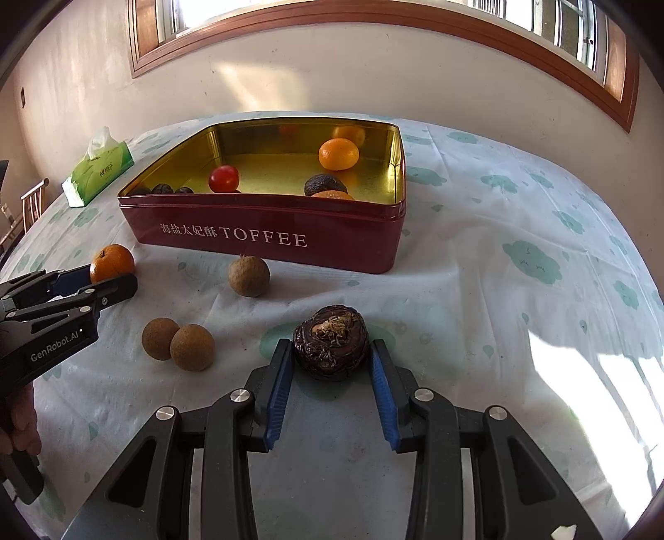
Q1. Would the camera flash's light be stronger by the time it reached the dark wrinkled fruit at (x=330, y=344) than at the red tomato at (x=224, y=179)?
A: yes
B: no
A1. A: yes

Q2. If you packed items into a bag while scanning the picture left to right, would the red tomato at (x=224, y=179) go in after the dark wrinkled fruit at (x=330, y=344)?
A: no
B: yes
A2. A: no

Q3. Suppose scene points in front of the lens get negative z values. Which object's z is the maximum of the two, the large orange at (x=337, y=154) or the dark wrinkled fruit at (x=330, y=344)?
A: the dark wrinkled fruit
B: the large orange
A3. A: the dark wrinkled fruit

Q4. Is the list [the large orange at (x=337, y=154), the red tomato at (x=224, y=179)] already sorted by image x from smallest to largest, with x growing rightward?
A: yes
B: no
A4. B: no

